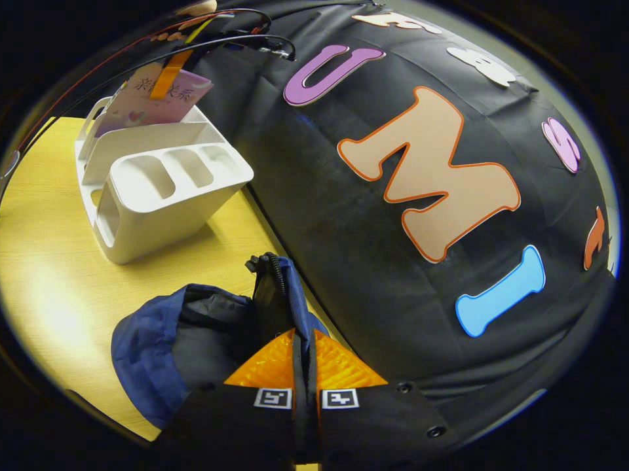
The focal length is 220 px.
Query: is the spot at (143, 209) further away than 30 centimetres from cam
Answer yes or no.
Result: No.
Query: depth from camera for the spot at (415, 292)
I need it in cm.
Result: It's roughly 44.1 centimetres from the lens.
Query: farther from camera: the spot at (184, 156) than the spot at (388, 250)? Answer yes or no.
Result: No.
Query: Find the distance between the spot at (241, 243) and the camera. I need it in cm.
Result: Looks like 53.1 centimetres.
